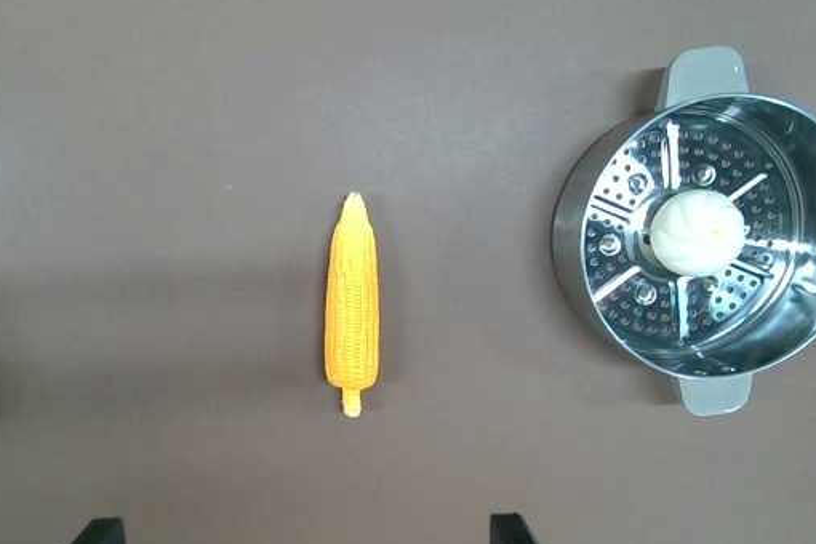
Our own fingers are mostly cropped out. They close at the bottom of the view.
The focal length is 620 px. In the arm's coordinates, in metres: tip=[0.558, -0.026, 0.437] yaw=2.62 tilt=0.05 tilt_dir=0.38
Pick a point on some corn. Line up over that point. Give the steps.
Corn: at (352, 309)
Spot straight below the gripper: (348, 300)
Error right in the image ≈ 0.004 m
Error up in the image ≈ -0.008 m
Image right, in the arm's axes = (cos(yaw), sin(yaw)) = (cos(2.62), sin(2.62)) = (-0.867, 0.498)
Image up, in the arm's axes = (-sin(yaw), cos(yaw)) = (-0.498, -0.867)
Move = error right × image right + error up × image up = 0.004 × (-0.867, 0.498) + (-0.008) × (-0.498, -0.867) = (0.001, 0.009) m
Target = tip + move = (0.558, -0.026) + (0.001, 0.009) = (0.559, -0.017) m
Distance to move = √(0.001² + 0.009²) = 0.009 m
Lined up before moving (within 0.02 m)? 0.009 < 0.02, so yes
